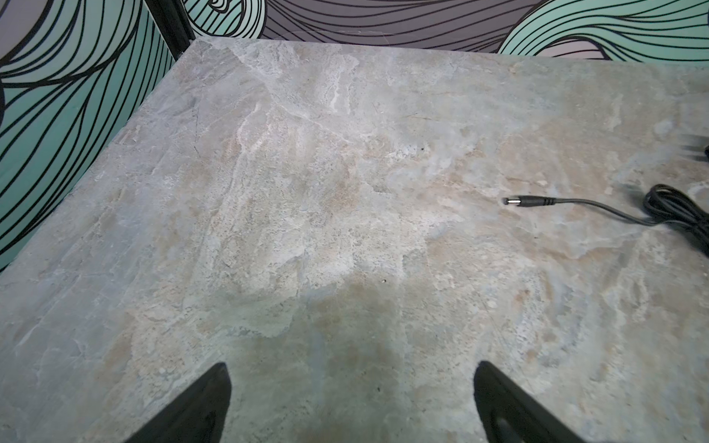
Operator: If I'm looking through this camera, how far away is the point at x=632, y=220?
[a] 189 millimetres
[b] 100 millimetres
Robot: a
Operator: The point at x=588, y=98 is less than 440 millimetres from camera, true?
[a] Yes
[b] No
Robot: a
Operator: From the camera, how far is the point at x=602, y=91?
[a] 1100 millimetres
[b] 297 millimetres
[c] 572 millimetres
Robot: b
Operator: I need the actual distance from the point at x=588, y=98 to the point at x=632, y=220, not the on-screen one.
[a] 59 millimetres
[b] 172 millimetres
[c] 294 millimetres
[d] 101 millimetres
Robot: b
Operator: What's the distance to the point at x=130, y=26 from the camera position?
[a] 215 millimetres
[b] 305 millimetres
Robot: b
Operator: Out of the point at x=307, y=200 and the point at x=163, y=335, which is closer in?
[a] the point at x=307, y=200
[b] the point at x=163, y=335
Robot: b
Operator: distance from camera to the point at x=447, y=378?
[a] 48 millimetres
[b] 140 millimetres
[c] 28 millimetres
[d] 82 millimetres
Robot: b
